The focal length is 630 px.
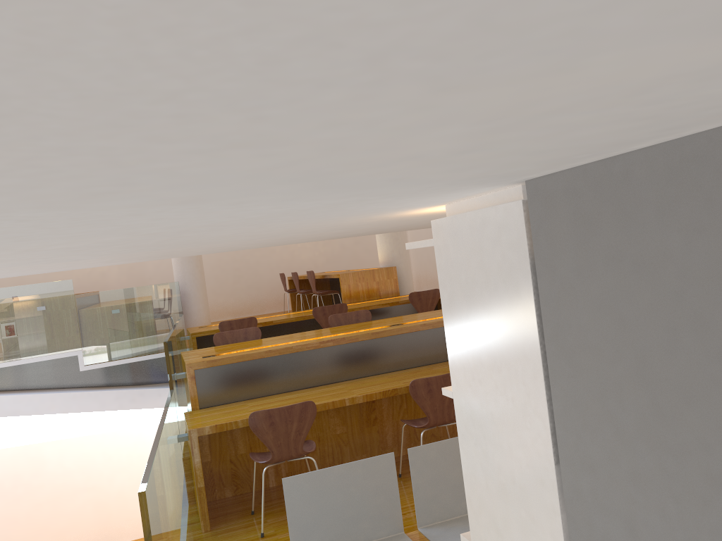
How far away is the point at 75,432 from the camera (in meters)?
10.2

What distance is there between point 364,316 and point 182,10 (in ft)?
17.3

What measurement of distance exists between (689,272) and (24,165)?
0.66 meters

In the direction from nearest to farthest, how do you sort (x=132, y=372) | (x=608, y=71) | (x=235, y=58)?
1. (x=235, y=58)
2. (x=608, y=71)
3. (x=132, y=372)

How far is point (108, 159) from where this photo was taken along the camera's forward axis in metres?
0.42

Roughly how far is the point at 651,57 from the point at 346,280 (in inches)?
293

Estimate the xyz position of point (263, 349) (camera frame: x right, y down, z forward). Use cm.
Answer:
(-68, 55, 433)

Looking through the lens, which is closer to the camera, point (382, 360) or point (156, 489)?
point (156, 489)

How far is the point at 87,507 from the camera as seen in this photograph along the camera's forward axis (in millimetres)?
10129

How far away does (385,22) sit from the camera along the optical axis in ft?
0.77

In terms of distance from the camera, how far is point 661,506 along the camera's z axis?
2.60ft

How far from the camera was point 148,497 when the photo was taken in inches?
86.2

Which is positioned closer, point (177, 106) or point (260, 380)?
point (177, 106)

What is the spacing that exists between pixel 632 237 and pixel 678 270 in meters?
0.08

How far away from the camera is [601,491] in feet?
2.95

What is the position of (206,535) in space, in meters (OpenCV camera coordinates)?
(-0.88, 1.51, 3.58)

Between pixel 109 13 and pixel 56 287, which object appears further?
pixel 56 287

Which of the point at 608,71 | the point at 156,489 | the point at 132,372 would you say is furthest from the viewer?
the point at 132,372

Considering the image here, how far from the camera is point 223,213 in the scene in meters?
0.88

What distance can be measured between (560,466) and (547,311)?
0.85ft

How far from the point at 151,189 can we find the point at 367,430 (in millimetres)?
4074

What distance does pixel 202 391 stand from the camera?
13.6 feet

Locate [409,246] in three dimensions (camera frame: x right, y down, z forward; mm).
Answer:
(112, -56, 1450)
